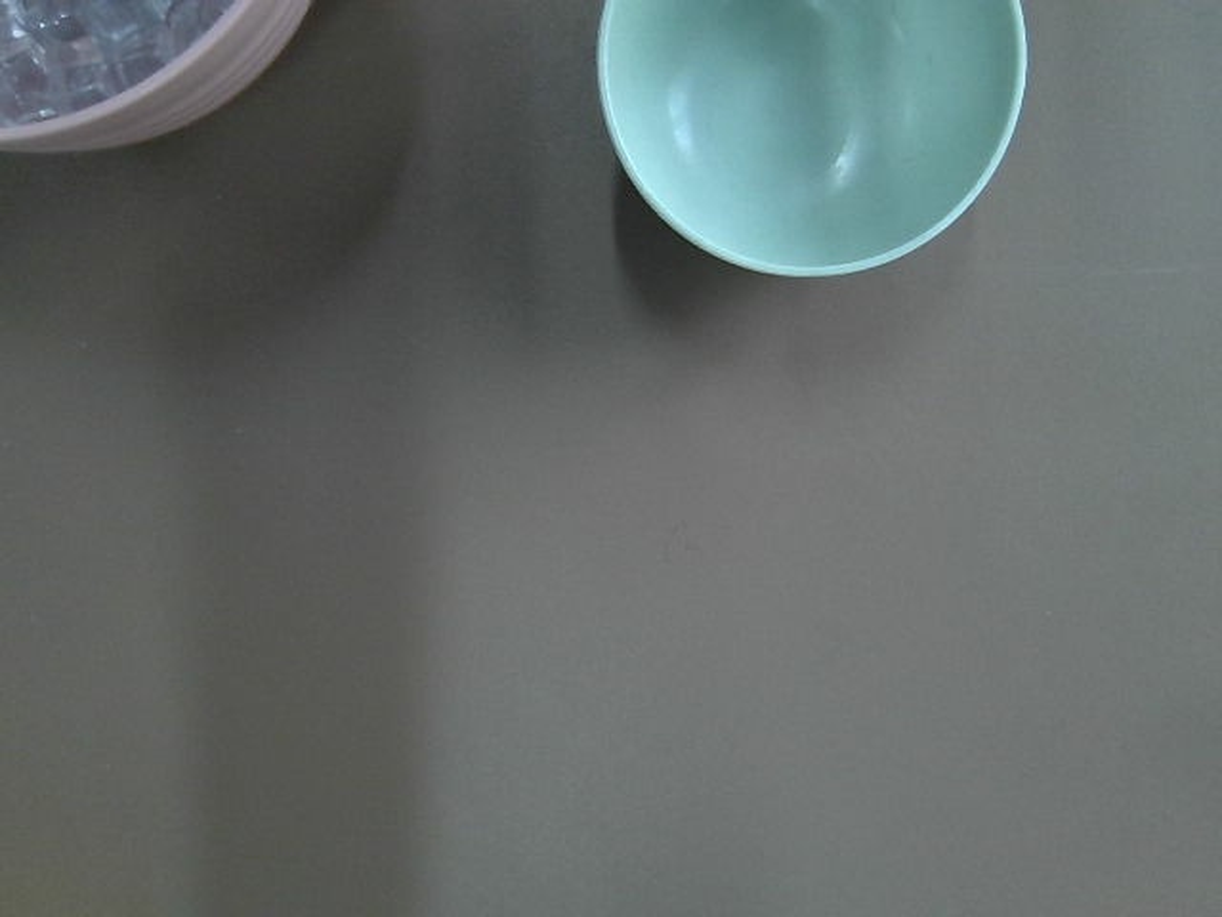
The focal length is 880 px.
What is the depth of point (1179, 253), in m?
0.34
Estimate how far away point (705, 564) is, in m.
0.35
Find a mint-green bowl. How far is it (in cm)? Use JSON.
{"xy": [810, 127], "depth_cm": 33.1}
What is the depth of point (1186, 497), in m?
0.35
